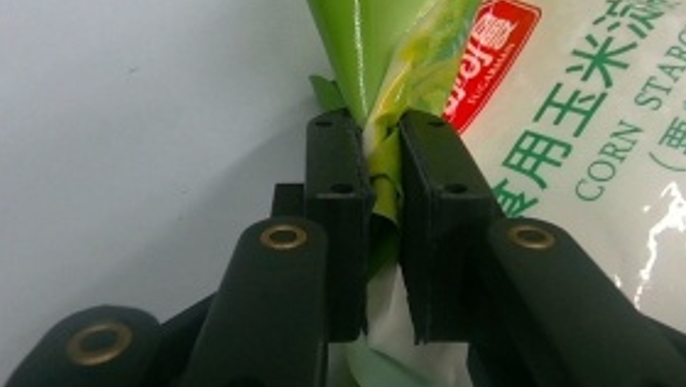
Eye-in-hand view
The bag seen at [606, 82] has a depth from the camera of 11.3 centimeters.
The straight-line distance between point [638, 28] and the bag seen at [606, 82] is 1.3 centimeters.
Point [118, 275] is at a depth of 10.0 centimeters.
